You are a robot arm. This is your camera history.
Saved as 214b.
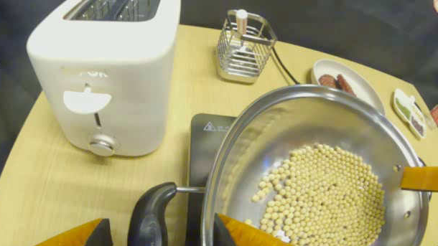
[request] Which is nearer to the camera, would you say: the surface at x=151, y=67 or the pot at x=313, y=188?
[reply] surface at x=151, y=67
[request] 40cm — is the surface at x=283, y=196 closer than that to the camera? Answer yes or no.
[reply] Yes.
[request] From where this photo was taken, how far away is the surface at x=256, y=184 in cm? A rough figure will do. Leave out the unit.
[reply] 23
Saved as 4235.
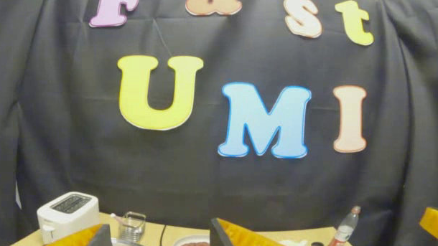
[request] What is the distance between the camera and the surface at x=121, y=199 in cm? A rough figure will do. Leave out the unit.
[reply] 90
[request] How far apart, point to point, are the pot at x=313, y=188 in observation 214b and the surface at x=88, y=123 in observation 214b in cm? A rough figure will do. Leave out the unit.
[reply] 26
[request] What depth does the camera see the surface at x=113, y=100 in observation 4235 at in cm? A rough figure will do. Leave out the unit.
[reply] 89
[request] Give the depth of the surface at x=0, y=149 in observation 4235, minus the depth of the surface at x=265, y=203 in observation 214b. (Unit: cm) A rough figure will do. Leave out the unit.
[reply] 60
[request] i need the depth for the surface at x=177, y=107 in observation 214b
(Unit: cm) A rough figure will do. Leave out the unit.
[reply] 34
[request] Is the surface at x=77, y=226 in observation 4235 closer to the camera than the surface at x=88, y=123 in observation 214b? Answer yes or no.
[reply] No.
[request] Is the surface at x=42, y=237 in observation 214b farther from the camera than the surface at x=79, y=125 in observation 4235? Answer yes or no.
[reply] No.
